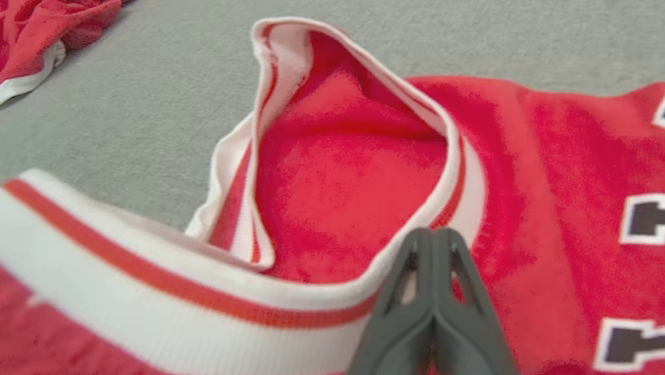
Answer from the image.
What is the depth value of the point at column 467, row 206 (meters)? 0.125 meters
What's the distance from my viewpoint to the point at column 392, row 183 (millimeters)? 149 millimeters
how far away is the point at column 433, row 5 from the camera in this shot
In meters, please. 0.267 meters
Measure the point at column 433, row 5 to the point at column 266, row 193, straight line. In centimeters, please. 16.3 centimeters
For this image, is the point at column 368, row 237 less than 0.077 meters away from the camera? no
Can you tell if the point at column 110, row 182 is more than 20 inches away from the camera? no
